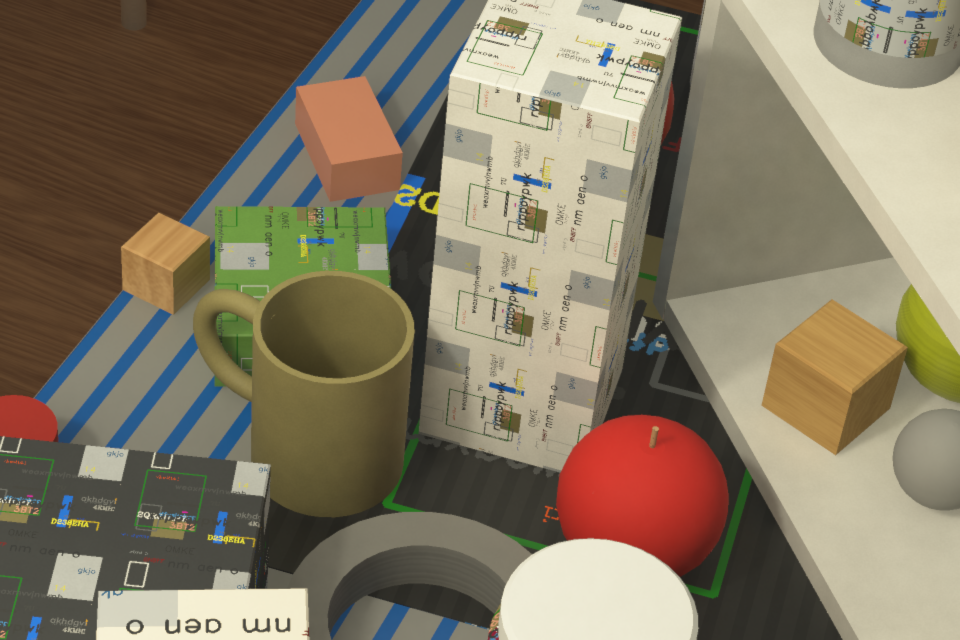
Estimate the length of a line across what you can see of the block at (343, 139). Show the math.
Physical size ≈ 4.1 cm
Edges: (309, 155), (386, 121)
Apparent size = √((386 - 309)² + (155 - 121)²) = 84 px
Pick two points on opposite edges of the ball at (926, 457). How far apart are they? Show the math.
Physical size ≈ 3.9 cm
Edges: (926, 412), (926, 506)
Apparent size = 506 - 412 = 94 px
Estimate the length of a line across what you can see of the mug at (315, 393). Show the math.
Physical size ≈ 10.2 cm
Edges: (294, 277), (338, 516)
Apparent size = √((338 - 294)² + (516 - 277)²) = 243 px
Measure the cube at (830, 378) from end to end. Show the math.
Physical size ≈ 5.6 cm
Edges: (797, 429), (868, 322)
Apparent size = √((868 - 797)² + (429 - 322)²) = 128 px
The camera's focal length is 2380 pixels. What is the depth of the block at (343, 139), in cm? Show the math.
Depth = focal length · physical size / apparent size = 2380 · 4.1 / 84 = 116.2 cm
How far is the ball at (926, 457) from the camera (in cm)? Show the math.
Depth = focal length · physical size / apparent size = 2380 · 3.9 / 94 = 98.7 cm
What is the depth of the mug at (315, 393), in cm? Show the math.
Depth = focal length · physical size / apparent size = 2380 · 10.2 / 243 = 99.9 cm
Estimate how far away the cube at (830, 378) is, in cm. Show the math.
Depth = focal length · physical size / apparent size = 2380 · 5.6 / 128 = 104.1 cm
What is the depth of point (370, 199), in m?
1.15
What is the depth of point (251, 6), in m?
2.69
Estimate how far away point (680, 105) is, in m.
1.22
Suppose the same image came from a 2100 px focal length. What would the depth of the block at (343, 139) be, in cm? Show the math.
Depth = focal length · physical size / apparent size = 2100 · 4.1 / 84 = 102.5 cm
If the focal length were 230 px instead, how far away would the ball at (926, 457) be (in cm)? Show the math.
Depth = focal length · physical size / apparent size = 230 · 3.9 / 94 = 9.5 cm
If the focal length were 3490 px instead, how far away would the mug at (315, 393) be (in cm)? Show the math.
Depth = focal length · physical size / apparent size = 3490 · 10.2 / 243 = 146.5 cm
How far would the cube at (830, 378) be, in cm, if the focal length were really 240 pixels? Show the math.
Depth = focal length · physical size / apparent size = 240 · 5.6 / 128 = 10.5 cm
